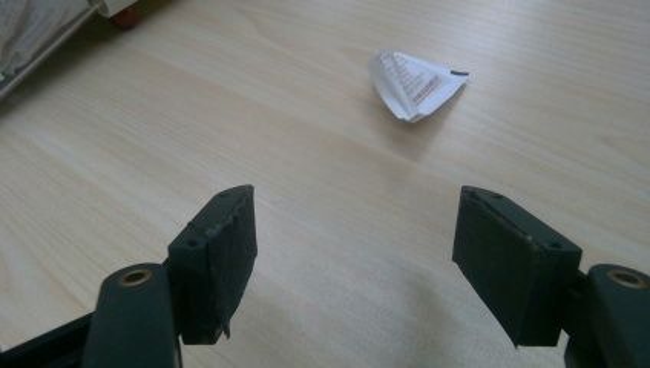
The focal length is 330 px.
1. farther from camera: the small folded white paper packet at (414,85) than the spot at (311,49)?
no
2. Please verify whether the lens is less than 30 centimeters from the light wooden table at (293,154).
yes
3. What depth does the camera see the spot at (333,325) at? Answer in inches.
4.5 inches
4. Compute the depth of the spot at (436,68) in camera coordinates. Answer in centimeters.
18.6 centimeters
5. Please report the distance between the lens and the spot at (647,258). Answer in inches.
5.0 inches
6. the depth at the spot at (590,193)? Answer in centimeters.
14.4 centimeters
